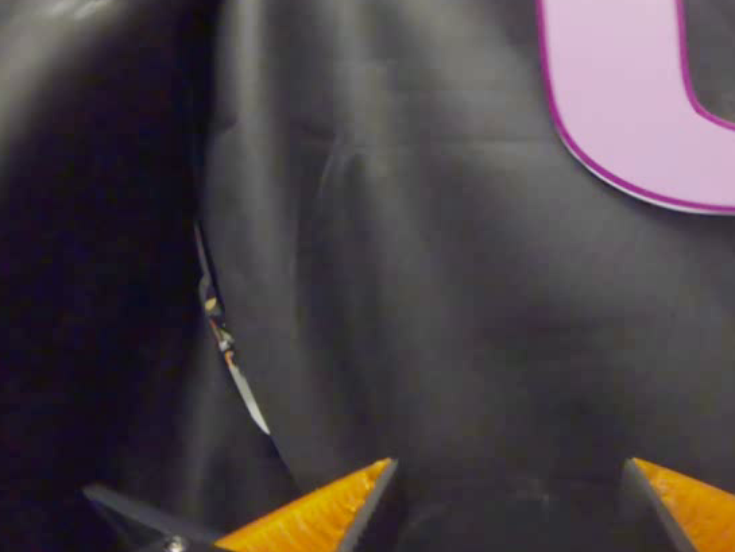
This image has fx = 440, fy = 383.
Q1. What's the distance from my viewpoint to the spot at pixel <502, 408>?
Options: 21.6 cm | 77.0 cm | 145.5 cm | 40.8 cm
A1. 40.8 cm

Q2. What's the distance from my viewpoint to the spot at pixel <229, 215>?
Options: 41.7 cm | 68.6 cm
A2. 41.7 cm

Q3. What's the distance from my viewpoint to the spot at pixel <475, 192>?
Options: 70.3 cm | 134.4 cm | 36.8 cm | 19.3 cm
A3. 36.8 cm

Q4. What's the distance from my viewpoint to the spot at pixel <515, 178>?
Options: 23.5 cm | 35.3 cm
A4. 35.3 cm

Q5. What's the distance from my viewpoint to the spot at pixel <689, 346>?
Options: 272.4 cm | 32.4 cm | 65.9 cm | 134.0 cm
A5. 32.4 cm

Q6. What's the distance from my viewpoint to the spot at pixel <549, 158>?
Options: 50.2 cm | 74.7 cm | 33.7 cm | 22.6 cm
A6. 33.7 cm

